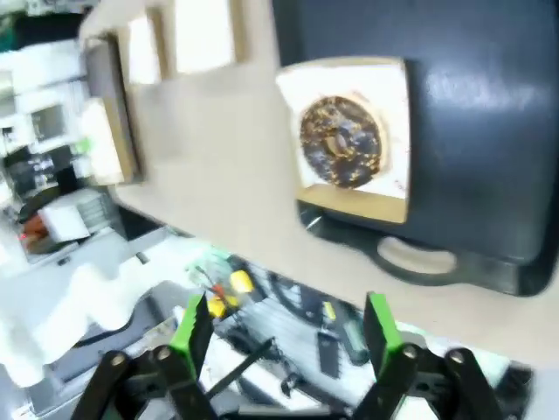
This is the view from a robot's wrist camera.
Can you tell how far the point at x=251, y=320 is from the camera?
93.7 centimeters
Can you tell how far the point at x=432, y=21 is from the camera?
21.1 centimeters
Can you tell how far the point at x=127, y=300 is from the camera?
79.8 centimeters
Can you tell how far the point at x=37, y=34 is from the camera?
160.6 centimeters
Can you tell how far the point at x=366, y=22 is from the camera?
25.0 centimeters
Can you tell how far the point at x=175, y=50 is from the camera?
45.9 centimeters
